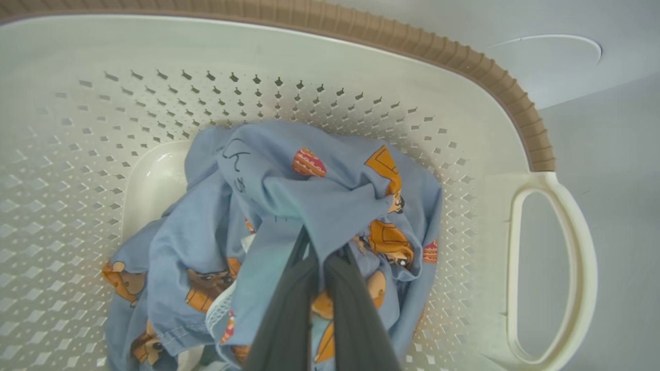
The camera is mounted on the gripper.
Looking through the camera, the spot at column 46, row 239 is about 13.1 cm away.
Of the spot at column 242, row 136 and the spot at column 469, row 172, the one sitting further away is the spot at column 469, row 172.
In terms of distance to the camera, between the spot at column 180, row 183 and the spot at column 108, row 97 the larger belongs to the spot at column 180, row 183.
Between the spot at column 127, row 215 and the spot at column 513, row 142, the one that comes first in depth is the spot at column 513, row 142.
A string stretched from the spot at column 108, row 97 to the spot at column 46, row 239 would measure 8.5 cm.
